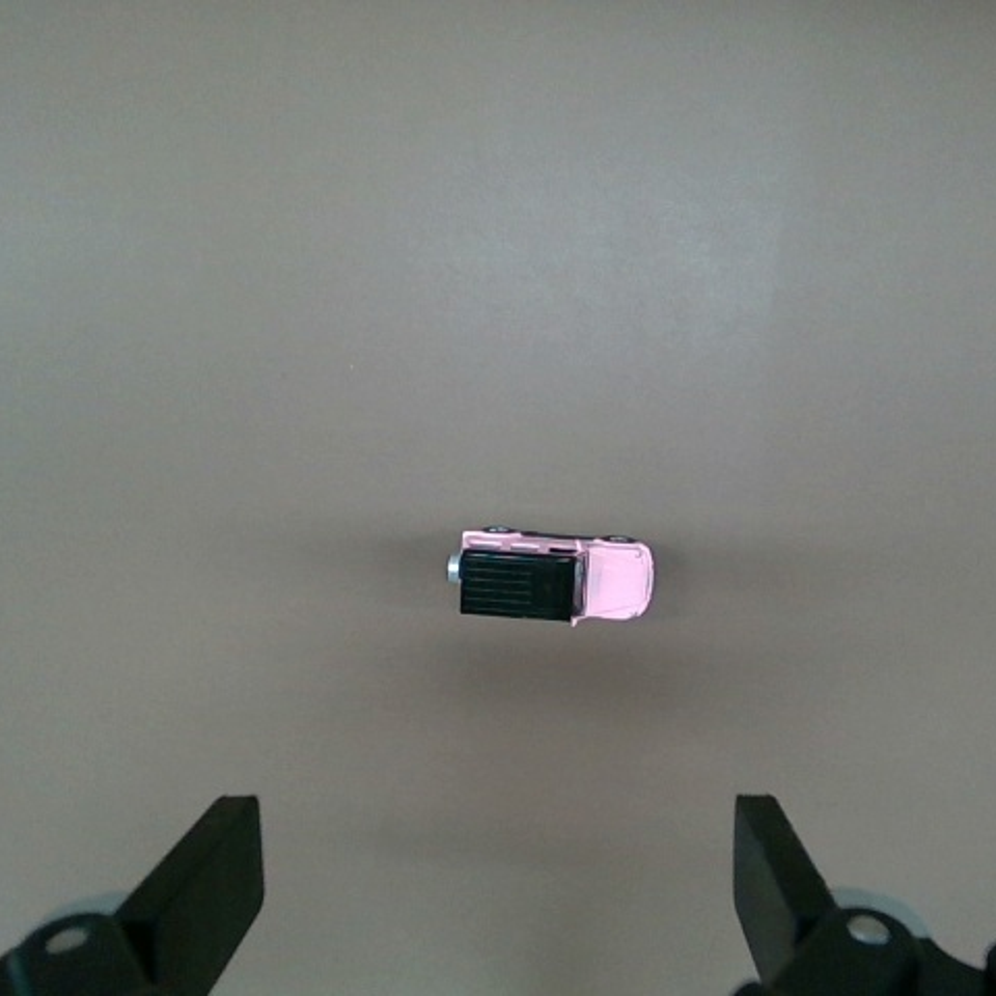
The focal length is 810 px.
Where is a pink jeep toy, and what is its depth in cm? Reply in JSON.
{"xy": [517, 575], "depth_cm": 49.4}
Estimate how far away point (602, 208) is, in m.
0.51
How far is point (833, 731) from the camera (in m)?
0.55
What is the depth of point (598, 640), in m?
0.56
